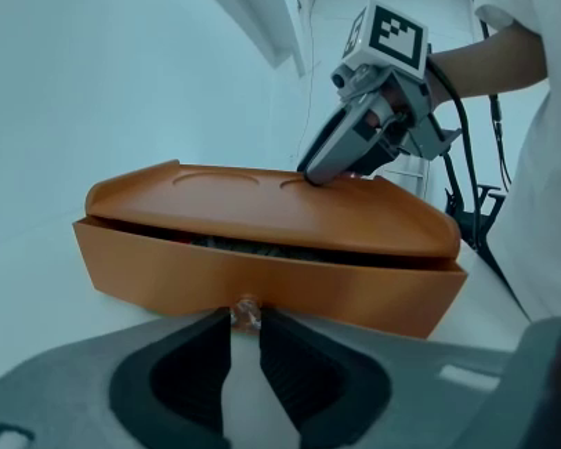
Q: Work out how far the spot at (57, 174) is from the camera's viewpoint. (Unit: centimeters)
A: 19.7
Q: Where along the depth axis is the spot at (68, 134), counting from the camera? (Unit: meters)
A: 0.198
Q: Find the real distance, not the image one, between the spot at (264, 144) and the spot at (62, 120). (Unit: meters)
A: 1.231
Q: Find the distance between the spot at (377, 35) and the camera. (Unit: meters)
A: 0.139
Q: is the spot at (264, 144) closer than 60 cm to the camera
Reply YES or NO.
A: NO.
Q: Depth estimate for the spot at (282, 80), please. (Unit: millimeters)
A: 1331
